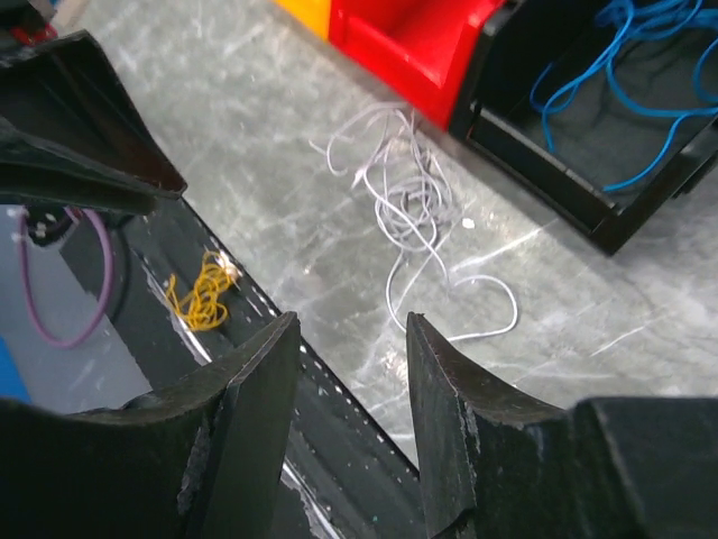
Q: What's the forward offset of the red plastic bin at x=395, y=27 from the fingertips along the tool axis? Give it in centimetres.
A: About 27.2 centimetres.
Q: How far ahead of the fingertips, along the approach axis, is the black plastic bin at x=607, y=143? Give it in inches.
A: The black plastic bin at x=607, y=143 is 5.7 inches ahead.
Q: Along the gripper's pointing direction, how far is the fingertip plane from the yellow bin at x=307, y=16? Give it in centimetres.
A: 26.7 centimetres in the pointing direction.
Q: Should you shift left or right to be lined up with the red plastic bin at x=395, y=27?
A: Confirmed: right.
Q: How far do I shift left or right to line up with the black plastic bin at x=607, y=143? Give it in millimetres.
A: Should be 147 millimetres to the right.
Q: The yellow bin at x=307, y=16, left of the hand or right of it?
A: Going by the photo, left.
